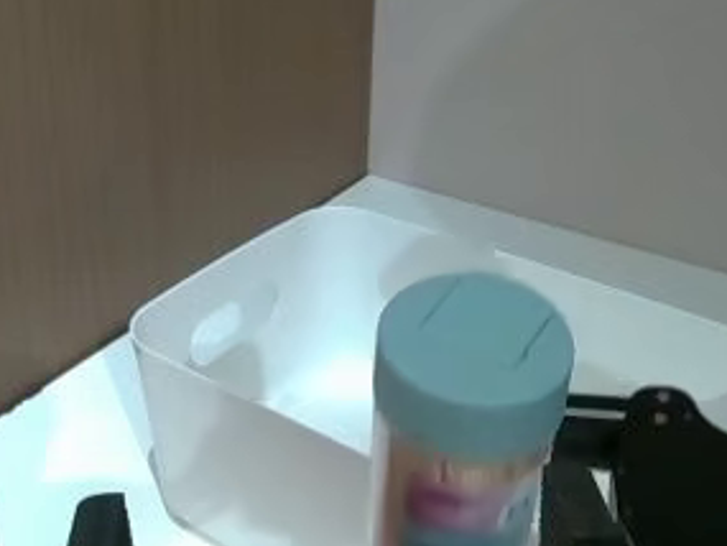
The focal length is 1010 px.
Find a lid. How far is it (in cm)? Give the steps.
Pixel: (475, 350)
Edge pixels: (376, 367), (572, 367)
Size in the image = 572 - 376 = 196 px
True size ≈ 4.8 cm
Distance from the camera = focal length · true size / size in the image = 1010 · 4.8 / 196 = 24.7 cm
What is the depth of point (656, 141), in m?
0.780
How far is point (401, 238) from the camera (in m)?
0.613
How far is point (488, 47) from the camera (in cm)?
83.4
